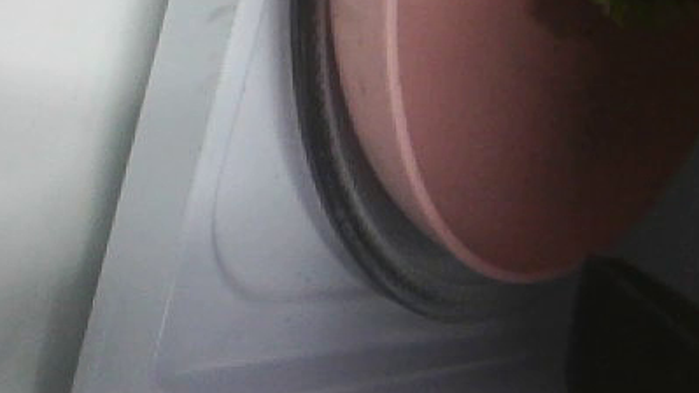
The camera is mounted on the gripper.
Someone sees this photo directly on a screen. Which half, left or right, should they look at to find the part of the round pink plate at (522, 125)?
Right
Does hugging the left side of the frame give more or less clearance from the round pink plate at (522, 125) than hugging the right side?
More
